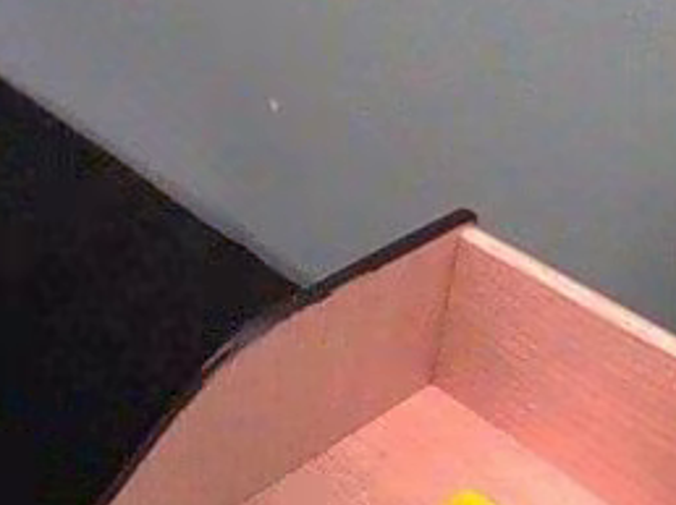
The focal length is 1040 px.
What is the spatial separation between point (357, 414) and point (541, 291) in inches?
2.36

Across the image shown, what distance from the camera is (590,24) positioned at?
33.3cm

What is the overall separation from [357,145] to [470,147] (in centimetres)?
6.0

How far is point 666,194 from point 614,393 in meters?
0.099

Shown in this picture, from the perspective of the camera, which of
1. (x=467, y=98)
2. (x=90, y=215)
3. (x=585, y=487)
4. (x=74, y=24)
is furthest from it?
(x=74, y=24)

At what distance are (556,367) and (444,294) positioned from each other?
36mm

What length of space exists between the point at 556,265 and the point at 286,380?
15.7 centimetres

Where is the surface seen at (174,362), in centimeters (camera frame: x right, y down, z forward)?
(-7.0, 4.7, 43.6)

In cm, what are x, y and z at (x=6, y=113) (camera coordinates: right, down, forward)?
(-19.9, -8.4, 60.9)

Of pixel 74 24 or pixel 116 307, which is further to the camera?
pixel 74 24

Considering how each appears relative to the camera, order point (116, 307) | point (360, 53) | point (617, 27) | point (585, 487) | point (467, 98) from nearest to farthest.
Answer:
1. point (585, 487)
2. point (617, 27)
3. point (467, 98)
4. point (360, 53)
5. point (116, 307)

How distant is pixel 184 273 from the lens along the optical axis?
48.8 centimetres

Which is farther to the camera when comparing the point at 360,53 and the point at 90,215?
the point at 90,215

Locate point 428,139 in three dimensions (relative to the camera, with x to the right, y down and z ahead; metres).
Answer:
(0.033, -0.042, 0.402)

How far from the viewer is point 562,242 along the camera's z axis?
14.68 inches

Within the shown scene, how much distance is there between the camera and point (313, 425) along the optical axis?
270 millimetres

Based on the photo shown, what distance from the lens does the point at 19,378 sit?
0.420m

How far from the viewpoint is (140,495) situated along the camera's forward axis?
228mm

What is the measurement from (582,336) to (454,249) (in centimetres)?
4.1

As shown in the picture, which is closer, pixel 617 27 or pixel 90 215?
pixel 617 27

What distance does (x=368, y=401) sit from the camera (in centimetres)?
28.4

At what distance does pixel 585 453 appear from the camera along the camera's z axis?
273 mm

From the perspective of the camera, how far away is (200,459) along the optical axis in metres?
0.239
